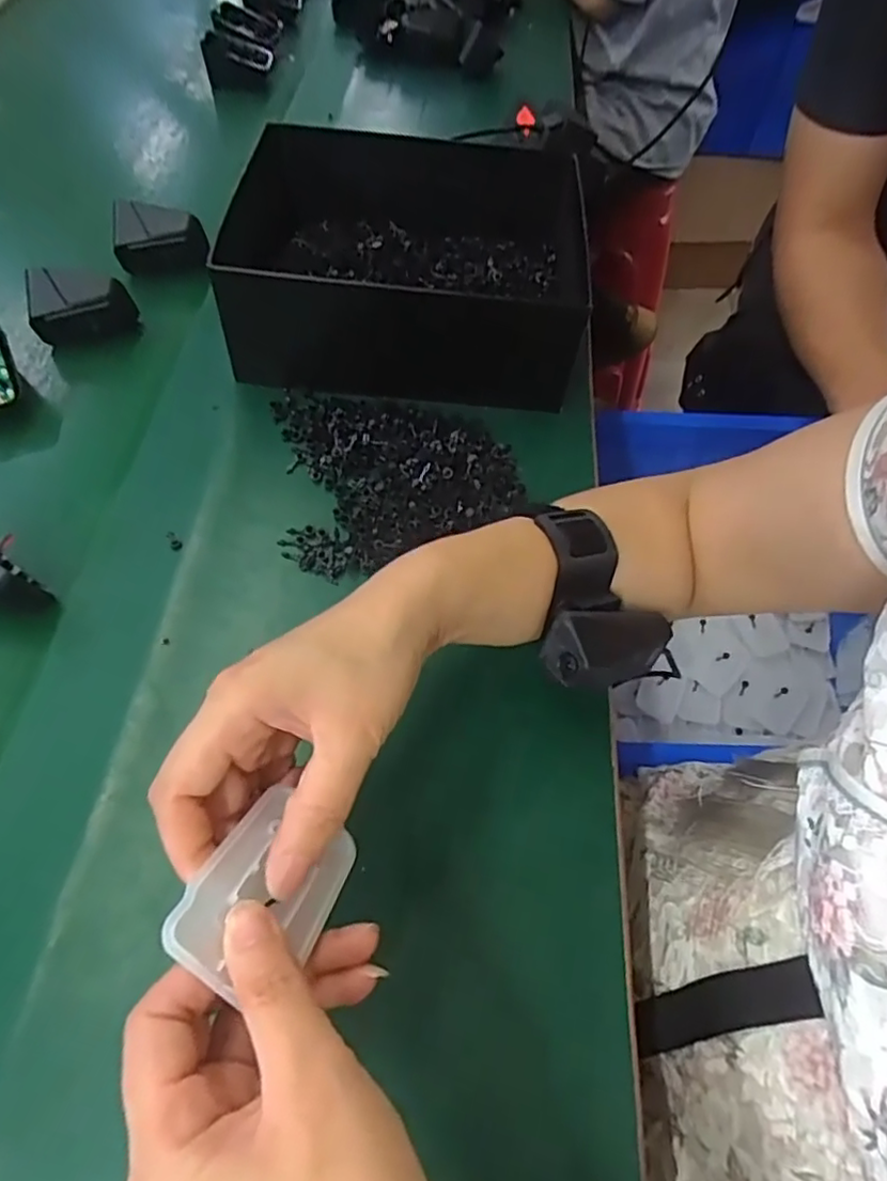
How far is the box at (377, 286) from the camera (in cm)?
48.3
